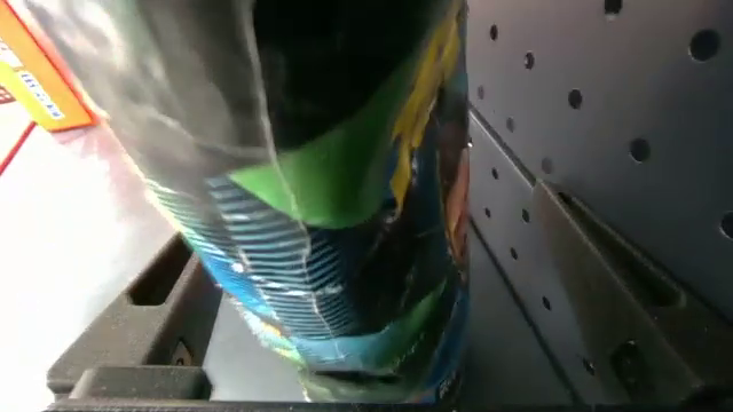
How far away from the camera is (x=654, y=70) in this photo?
0.083m

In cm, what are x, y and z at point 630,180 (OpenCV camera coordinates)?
(6.8, -0.6, 9.6)

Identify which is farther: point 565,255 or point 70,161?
point 70,161

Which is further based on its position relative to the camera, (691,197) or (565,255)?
(565,255)

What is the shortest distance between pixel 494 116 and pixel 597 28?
0.063m

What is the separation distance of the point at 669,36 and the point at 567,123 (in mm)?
38

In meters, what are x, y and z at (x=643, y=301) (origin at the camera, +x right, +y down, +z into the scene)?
(0.058, 0.020, 0.078)

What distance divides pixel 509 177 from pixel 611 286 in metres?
0.078

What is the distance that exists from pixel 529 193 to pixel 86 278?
229 millimetres

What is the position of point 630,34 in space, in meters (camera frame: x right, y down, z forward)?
(0.062, -0.040, 0.087)

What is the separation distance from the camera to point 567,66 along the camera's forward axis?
0.362 ft

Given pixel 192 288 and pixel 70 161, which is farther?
pixel 70 161

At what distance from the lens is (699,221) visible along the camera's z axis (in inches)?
3.17

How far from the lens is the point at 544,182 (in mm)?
127

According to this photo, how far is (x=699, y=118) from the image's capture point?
0.076m

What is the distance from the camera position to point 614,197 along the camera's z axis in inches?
4.01

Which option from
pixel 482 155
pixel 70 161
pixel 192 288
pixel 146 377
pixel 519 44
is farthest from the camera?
pixel 70 161

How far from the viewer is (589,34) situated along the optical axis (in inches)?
3.93

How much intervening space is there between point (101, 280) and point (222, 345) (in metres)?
0.084

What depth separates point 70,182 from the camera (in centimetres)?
26.3

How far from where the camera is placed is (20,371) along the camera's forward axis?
172 millimetres

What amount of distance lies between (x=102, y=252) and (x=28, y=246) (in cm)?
5.1

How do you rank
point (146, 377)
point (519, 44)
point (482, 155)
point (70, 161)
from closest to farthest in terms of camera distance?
point (146, 377)
point (519, 44)
point (482, 155)
point (70, 161)
